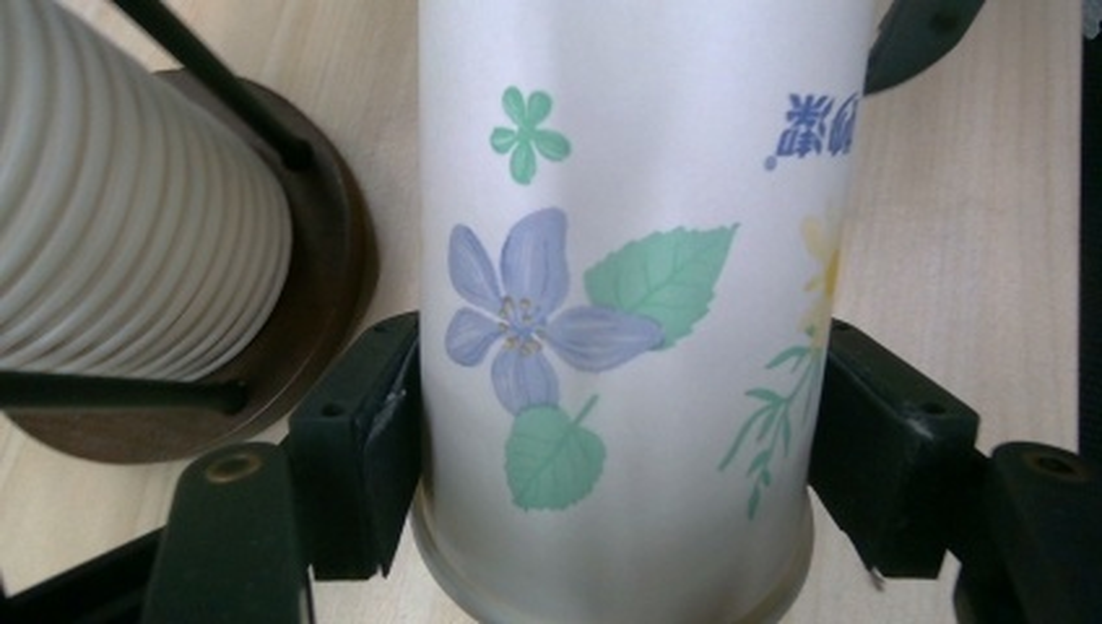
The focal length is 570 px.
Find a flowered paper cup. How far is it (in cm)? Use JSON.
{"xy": [625, 300], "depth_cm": 5.3}
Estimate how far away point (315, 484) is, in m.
0.06
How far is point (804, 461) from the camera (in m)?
0.07
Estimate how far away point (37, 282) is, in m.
0.09
